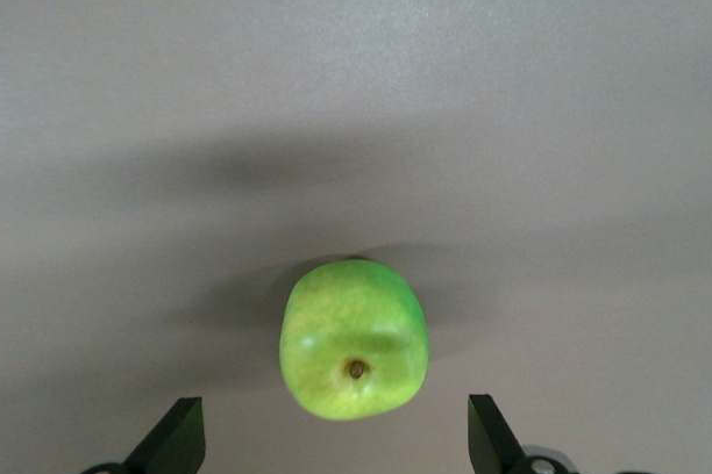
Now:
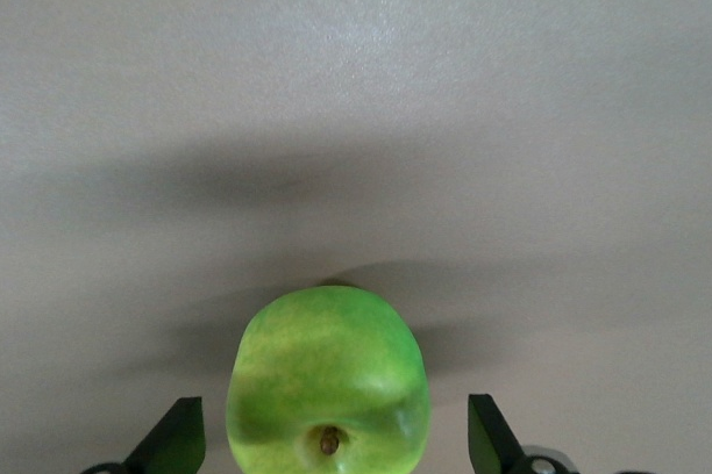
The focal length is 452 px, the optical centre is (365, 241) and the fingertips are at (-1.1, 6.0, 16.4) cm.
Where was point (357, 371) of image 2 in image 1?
[379, 318]
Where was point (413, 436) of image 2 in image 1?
[416, 367]
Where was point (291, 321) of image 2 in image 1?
[330, 282]
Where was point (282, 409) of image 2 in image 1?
[325, 343]
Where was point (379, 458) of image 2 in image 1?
[392, 382]
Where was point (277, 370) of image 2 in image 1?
[322, 316]
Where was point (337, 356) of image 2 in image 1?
[365, 307]
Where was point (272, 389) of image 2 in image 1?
[319, 329]
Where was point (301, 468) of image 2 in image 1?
[336, 388]
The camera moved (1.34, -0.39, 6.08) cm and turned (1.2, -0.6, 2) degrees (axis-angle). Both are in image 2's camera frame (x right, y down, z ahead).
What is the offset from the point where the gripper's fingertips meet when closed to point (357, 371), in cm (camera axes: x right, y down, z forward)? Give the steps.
Same point in image 1: (379, 318)
Lens distortion: small
Without the rotation = (379, 318) rotated by (-1.2, 0.6, -2) degrees = (387, 327)
Shift in y = 327 − 371 = -44 px
Pixels from centre = 327 − 241 = 86 px
Depth = (focal length × move down − pixels from centre × move ahead) / shift = (452 × (-0.39) − 86 × 6.08) / (-44) = (-176.28 − 522.88) / (-44) = -699.16 / (-44) = 15.9 cm
Right of the camera = (x − centre x) × depth / focal length = (357 − 365) × 15.9 / 452 = -0.3 cm
Down from the camera = (y − centre y) × depth / focal length = (371 − 241) × 15.9 / 452 = 4.6 cm
From the fingertips = (right, down, depth) − fingertips = (-0.3, 4.6, 15.9) − (-1.1, 6.0, 16.4) = (0.8, -1.4, -0.5) cm
If I closed now, would that point be between the fingertips? maybe
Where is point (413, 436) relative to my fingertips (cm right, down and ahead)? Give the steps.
Same point in image 1: (416, 367)
Lens distortion: small
Without the rotation = (416, 367) rotated by (-1.2, 0.6, -2) degrees = (426, 375)
Shift in y = 375 − 436 = -61 px
Pixels from centre = 375 − 241 = 134 px
Depth = (focal length × move down − pixels from centre × move ahead) / shift = (452 × (-0.39) − 134 × 6.08) / (-61) = (-176.28 − 814.72) / (-61) = -991 / (-61) = 16.2 cm
Right of the camera = (x − centre x) × depth / focal length = (413 − 365) × 16.2 / 452 = 1.7 cm
Down from the camera = (y − centre y) × depth / focal length = (436 − 241) × 16.2 / 452 = 7.0 cm
From the fingertips = (right, down, depth) − fingertips = (1.7, 7.0, 16.2) − (-1.1, 6.0, 16.4) = (2.8, 1.0, -0.2) cm
If I closed now, would that point be between the fingertips? maybe
